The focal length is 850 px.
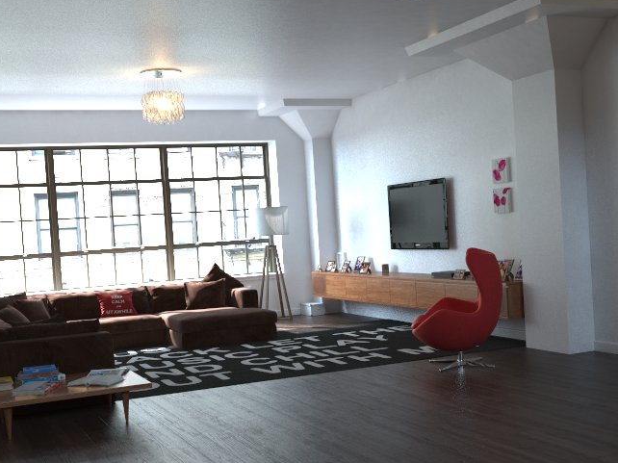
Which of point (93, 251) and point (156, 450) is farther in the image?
point (93, 251)

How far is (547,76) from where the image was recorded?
7.67 meters

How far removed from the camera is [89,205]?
38.2ft

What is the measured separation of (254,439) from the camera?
5.21m

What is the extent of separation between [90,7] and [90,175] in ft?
18.4

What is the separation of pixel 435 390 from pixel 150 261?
257 inches

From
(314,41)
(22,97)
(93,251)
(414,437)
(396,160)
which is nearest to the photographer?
(414,437)

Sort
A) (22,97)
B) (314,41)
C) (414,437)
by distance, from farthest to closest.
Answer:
1. (22,97)
2. (314,41)
3. (414,437)

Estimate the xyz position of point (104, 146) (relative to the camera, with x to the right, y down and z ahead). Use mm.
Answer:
(-2798, -1157, 11709)

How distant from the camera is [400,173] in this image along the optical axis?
10.7m

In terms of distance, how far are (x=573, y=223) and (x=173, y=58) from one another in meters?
4.07

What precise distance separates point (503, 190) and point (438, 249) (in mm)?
1472

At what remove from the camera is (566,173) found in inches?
300

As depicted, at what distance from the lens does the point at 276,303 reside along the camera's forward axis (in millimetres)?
12377

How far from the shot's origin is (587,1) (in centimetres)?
684

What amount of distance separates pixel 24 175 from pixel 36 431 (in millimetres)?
6227

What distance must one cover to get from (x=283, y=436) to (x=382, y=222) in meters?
6.20

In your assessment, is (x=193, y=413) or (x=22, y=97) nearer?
(x=193, y=413)

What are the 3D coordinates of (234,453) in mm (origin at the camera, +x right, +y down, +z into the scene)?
(-431, 1284, 4906)

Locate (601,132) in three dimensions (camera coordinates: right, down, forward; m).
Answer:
(2.57, -0.87, 7.51)

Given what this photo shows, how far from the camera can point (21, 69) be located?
8430 millimetres

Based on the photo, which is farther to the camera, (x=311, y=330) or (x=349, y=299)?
(x=349, y=299)

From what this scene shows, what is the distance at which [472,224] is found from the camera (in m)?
9.35
